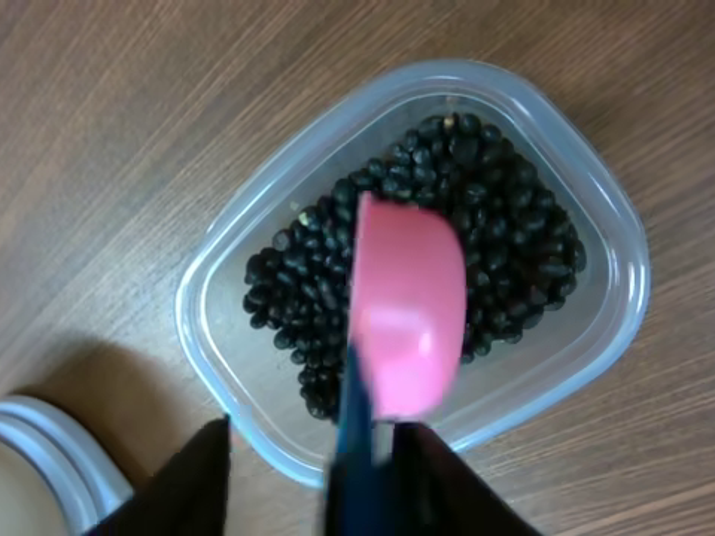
Q: I'm trying to aim at the tub at (618, 255) — tell me the sideways and up/down shift.
[A] 8.7 cm to the left and 1.7 cm up [B] 8.7 cm to the right and 1.7 cm up
A: [B]
Q: How far is it, along the gripper's heading, from the fingertips to the tub at (618, 255)?
[A] 2.7 cm [B] 3.9 cm [C] 1.9 cm [D] 5.6 cm
A: [D]
